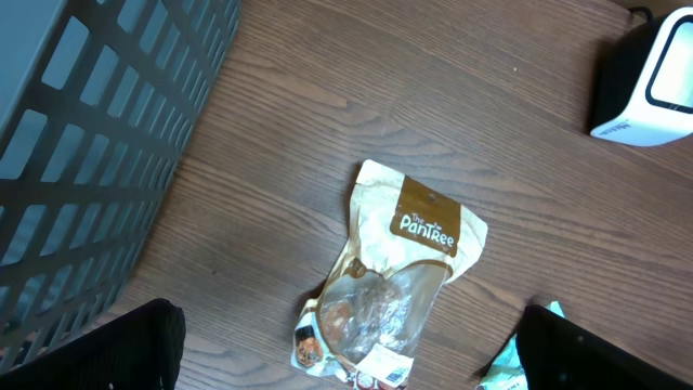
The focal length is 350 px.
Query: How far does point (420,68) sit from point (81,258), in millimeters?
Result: About 353 mm apart.
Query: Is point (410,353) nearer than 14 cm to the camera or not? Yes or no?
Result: No.
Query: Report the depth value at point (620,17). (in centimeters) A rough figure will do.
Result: Depth: 43 cm.
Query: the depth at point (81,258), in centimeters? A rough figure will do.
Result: About 21 cm.
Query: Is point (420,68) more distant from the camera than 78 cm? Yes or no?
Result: No.
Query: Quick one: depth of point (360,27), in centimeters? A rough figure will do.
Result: About 39 cm from the camera.
